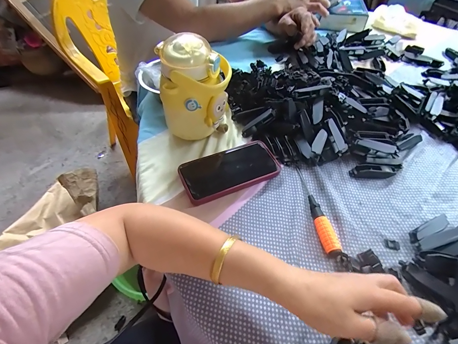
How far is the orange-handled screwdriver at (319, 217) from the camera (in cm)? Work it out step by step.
Edges: (295, 166), (339, 255)
Physical size parallel to the image plane ~ 14.9 cm
Size in pixels = sqrt((339 - 295)**2 + (255 - 166)**2) = 99 px
Focal length ~ 260 px
Distance = focal length * physical size / size in pixels = 260 * 14.9 / 99 = 39.1 cm
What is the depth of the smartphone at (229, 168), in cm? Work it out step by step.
Edges: (184, 188), (275, 158)
Physical size parallel to the image plane ~ 15.8 cm
Size in pixels = sqrt((275 - 184)**2 + (188 - 158)**2) = 96 px
Distance = focal length * physical size / size in pixels = 260 * 15.8 / 96 = 42.8 cm
